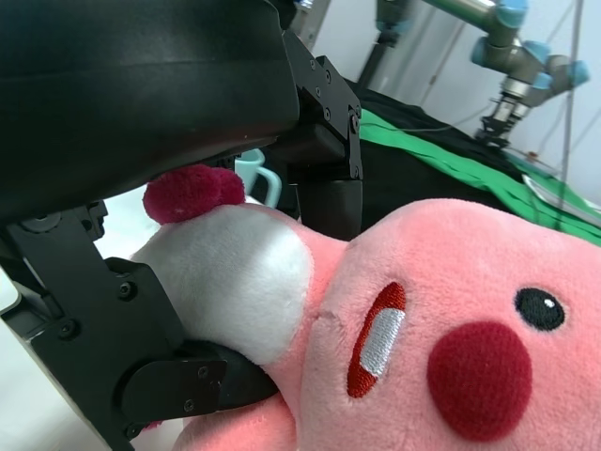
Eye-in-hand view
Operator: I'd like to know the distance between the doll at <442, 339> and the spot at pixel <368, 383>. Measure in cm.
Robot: Roughly 2.0 centimetres.
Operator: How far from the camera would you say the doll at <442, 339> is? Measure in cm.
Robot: It's 8.0 centimetres away.
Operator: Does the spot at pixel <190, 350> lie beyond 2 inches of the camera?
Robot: Yes
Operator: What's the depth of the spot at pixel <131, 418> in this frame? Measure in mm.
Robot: Its depth is about 80 millimetres.
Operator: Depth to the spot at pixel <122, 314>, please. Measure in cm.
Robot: 8.0 centimetres, roughly.
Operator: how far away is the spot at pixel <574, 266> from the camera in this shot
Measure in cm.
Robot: It's roughly 8.1 centimetres from the lens.
